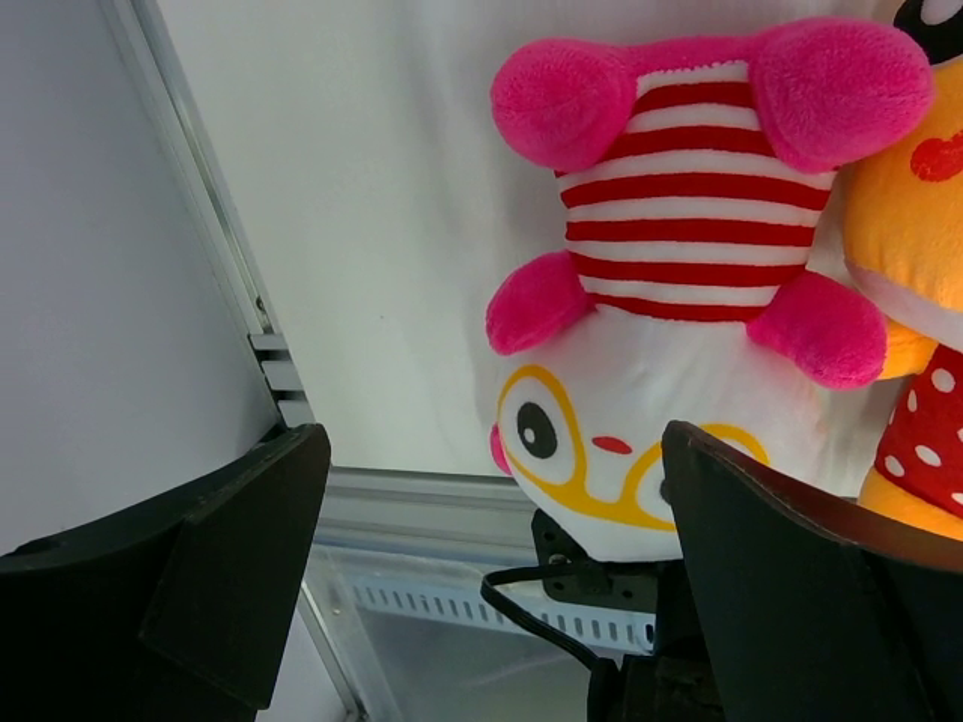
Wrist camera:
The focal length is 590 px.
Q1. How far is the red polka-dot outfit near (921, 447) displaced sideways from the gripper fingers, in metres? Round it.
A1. Roughly 0.15 metres to the right for the red polka-dot outfit near (921, 447).

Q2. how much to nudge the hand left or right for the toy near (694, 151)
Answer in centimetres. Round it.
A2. Maybe 6 centimetres to the right.

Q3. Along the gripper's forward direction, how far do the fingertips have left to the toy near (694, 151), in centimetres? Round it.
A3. Estimated 7 centimetres.

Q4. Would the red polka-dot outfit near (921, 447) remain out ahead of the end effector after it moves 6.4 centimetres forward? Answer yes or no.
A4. No.

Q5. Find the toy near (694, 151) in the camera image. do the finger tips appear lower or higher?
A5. The finger tips are lower in the camera image.

